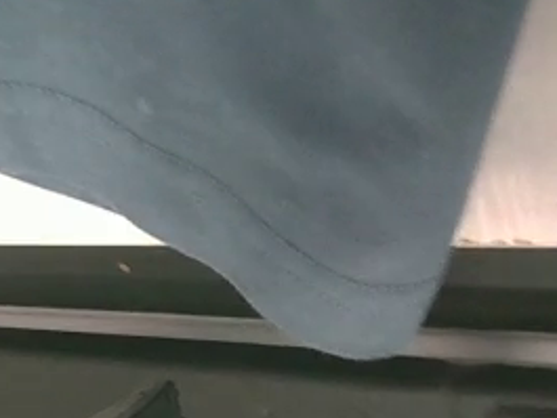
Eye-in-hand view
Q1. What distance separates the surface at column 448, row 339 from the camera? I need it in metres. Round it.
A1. 0.17 metres.

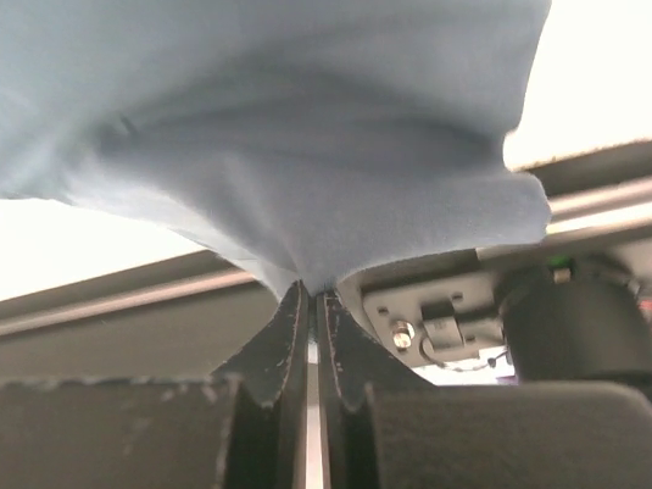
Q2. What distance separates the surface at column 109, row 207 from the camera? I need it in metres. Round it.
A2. 0.22 metres.

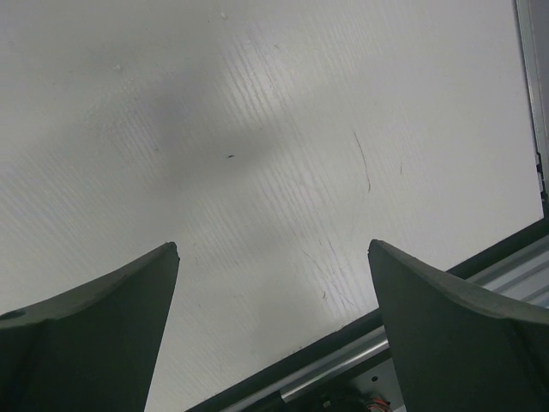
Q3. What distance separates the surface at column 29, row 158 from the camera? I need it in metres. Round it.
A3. 0.21 metres.

